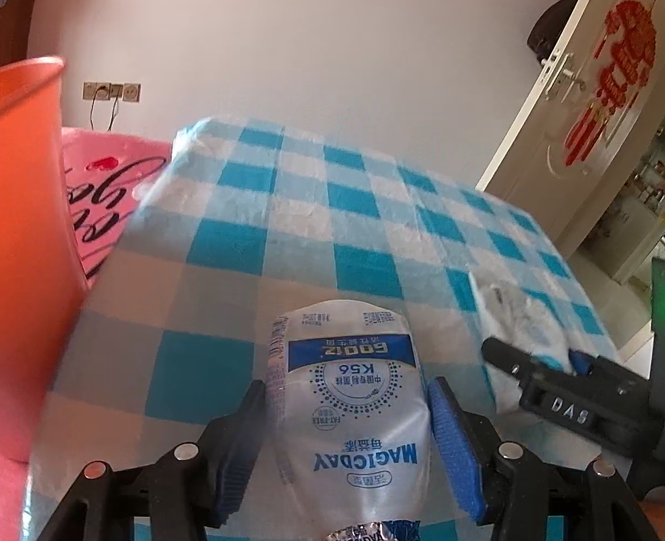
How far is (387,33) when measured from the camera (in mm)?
1099

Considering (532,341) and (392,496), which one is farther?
(532,341)

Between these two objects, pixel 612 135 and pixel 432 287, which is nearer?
pixel 432 287

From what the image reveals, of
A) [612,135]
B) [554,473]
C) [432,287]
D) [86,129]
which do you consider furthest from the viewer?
[86,129]

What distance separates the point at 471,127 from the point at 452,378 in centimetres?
149.1

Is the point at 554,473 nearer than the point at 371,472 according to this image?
Yes

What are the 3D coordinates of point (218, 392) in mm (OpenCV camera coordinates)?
(-62, 63, 162)

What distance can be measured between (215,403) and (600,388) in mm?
207

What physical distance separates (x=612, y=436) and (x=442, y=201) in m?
0.383

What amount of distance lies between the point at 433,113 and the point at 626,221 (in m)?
3.025

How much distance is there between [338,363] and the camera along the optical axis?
0.111 meters

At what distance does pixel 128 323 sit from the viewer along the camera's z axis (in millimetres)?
170

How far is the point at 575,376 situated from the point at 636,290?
14.574 ft

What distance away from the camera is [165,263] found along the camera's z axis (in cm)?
21.3

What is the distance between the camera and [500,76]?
1.184 m

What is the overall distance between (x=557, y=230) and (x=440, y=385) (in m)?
1.809

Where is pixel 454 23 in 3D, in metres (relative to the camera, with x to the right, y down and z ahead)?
(0.483, -1.048, 1.040)

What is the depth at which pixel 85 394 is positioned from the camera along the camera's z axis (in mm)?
131

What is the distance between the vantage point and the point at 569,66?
0.780 metres

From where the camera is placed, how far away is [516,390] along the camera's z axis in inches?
8.06

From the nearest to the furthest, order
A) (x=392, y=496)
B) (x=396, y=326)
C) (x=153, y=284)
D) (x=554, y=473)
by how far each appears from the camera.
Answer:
(x=554, y=473)
(x=392, y=496)
(x=396, y=326)
(x=153, y=284)

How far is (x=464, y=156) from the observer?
58.30 inches

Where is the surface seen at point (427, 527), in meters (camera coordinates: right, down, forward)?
(0.050, 0.136, 0.134)
